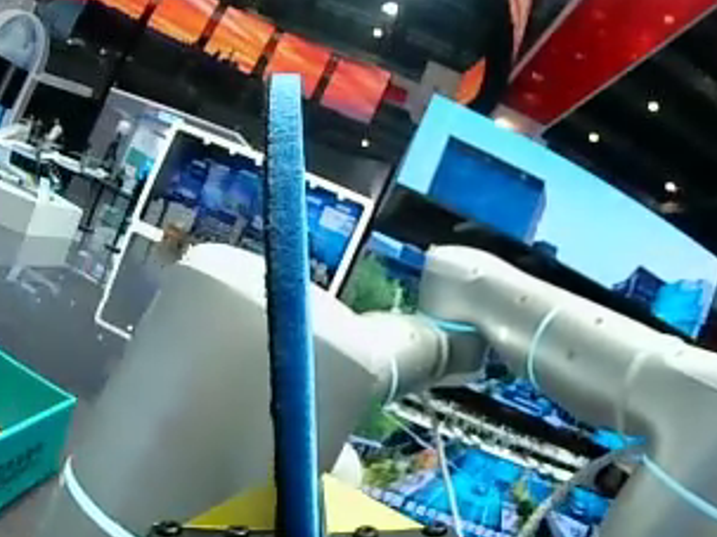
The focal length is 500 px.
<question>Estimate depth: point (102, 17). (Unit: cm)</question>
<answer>591.0 cm</answer>
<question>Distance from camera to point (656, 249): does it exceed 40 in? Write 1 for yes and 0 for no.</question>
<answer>1</answer>
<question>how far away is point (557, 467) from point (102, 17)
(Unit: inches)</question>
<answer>296.6 in</answer>
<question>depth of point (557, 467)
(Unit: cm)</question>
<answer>231.5 cm</answer>
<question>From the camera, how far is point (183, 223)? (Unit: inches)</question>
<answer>238.1 in</answer>
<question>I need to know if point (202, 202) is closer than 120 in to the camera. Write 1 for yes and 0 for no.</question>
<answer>0</answer>
